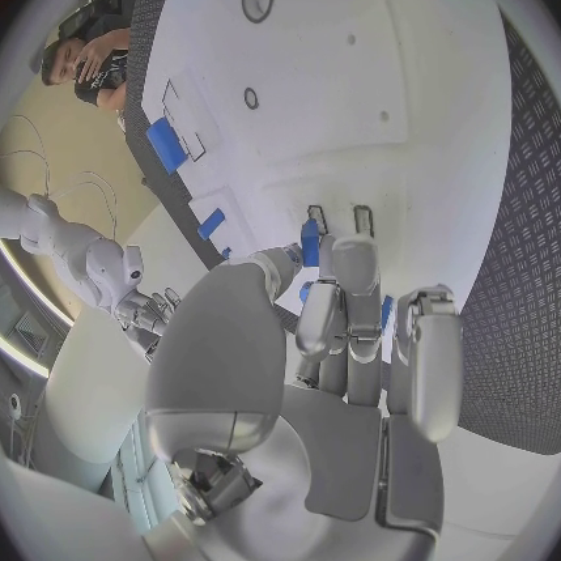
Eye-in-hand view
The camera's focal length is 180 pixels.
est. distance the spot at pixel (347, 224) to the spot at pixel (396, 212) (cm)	4
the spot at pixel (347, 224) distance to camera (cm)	11
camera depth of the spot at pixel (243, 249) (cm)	25
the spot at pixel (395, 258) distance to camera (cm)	10
